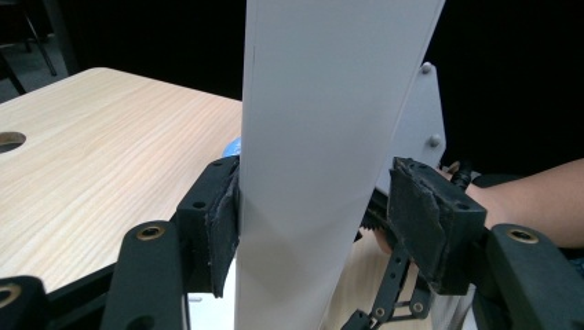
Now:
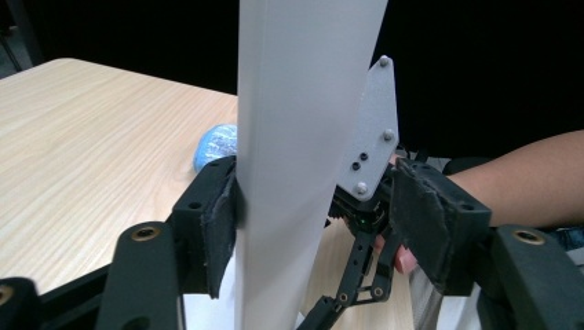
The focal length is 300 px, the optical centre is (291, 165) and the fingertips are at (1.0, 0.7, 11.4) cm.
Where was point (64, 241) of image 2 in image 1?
[95, 244]
